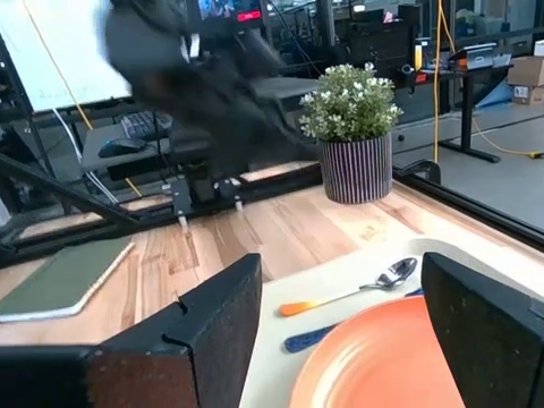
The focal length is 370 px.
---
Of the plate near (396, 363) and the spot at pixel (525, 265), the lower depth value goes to the plate near (396, 363).
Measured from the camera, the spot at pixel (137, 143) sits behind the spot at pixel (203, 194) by 16.8 inches.
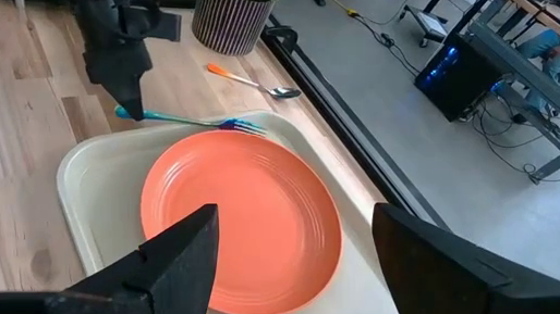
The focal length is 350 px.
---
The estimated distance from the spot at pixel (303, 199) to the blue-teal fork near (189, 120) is 8.1 inches.
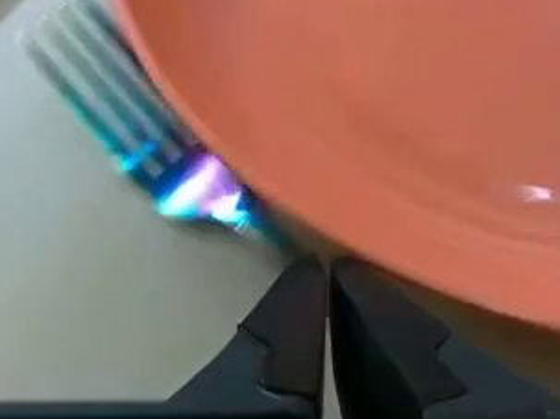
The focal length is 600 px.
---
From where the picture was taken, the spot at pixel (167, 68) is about 5.3 inches away.
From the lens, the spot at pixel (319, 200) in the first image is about 29.5 inches away.
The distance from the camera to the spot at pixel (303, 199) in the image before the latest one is 20.6 inches.
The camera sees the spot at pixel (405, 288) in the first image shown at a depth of 17.3 inches.
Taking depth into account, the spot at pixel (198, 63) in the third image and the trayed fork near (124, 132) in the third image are 1.1 inches apart.
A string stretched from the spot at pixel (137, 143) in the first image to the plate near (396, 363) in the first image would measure 41.0 inches.
